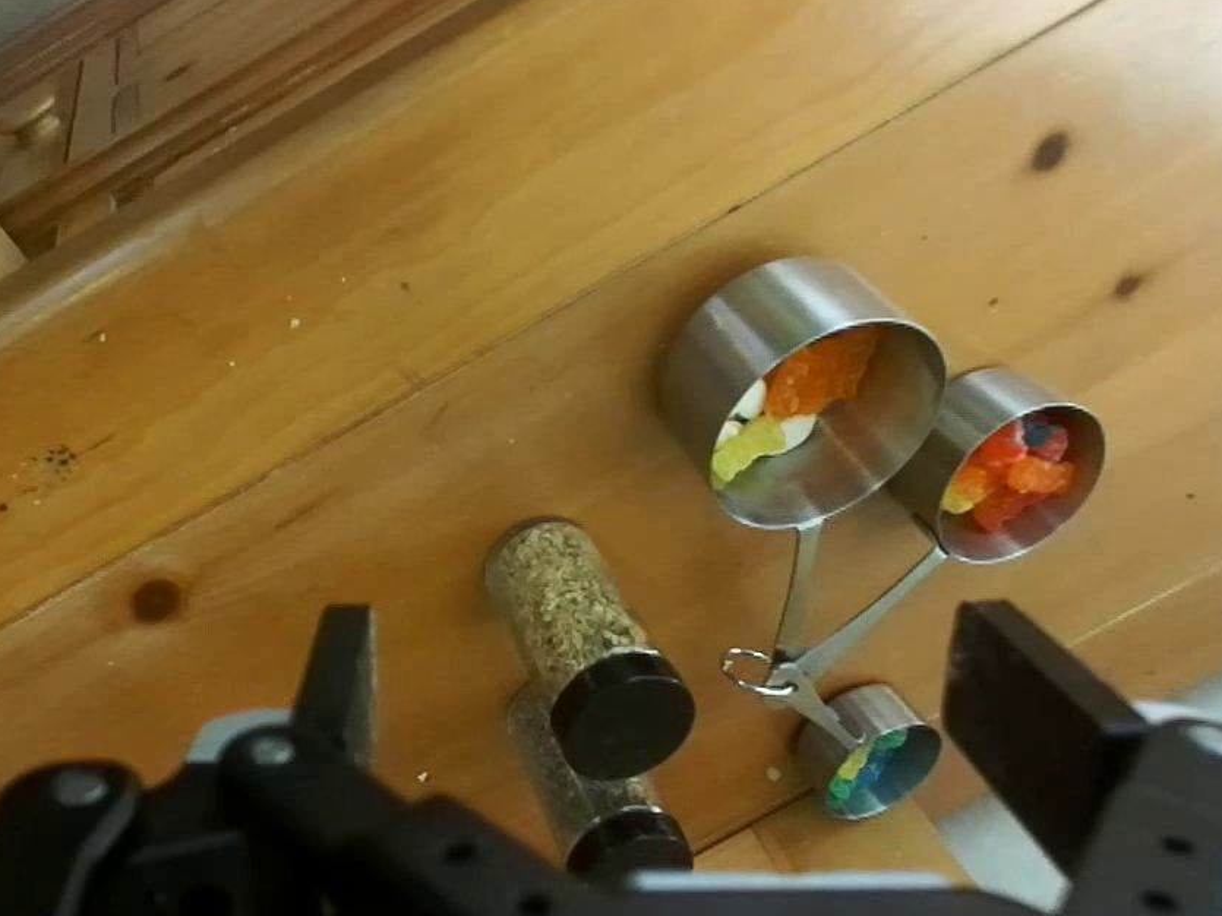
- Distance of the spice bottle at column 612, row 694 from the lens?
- 32.6 centimetres.
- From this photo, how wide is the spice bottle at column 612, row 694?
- 3.9 centimetres.
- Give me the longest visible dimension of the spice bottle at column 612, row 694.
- 9.6 centimetres.
